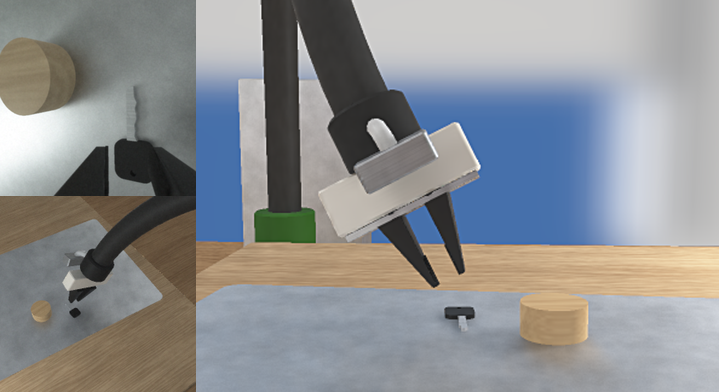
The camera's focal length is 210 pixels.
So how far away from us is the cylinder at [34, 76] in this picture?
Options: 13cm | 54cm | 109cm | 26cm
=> 13cm
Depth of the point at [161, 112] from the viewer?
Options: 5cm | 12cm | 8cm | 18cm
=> 12cm
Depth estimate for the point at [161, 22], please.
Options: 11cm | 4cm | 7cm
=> 11cm
